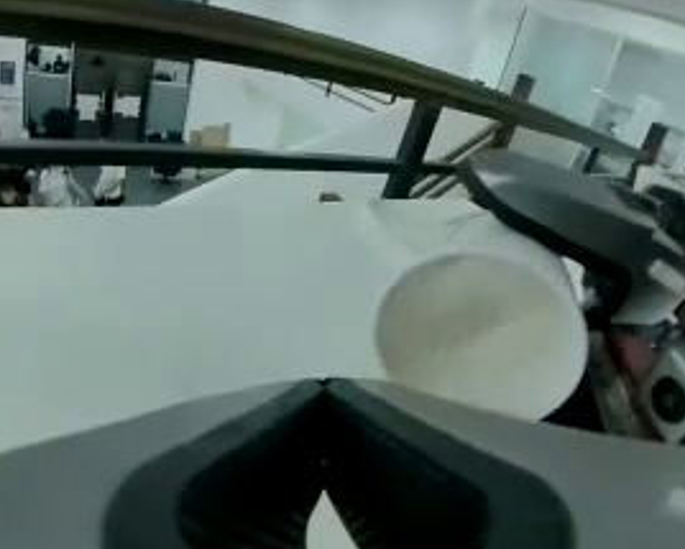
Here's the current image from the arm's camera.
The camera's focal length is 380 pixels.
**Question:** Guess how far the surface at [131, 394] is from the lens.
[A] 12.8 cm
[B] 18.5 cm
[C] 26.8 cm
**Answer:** [C] 26.8 cm

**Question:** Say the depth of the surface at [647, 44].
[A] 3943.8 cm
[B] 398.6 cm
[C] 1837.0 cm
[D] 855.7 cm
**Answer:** [B] 398.6 cm

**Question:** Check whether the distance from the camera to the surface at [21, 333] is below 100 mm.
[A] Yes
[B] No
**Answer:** [B] No

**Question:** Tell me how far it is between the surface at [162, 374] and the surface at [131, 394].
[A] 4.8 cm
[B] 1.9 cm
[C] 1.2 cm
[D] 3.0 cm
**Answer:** [D] 3.0 cm

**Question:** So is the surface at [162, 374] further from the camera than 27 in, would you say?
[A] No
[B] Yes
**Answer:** [A] No

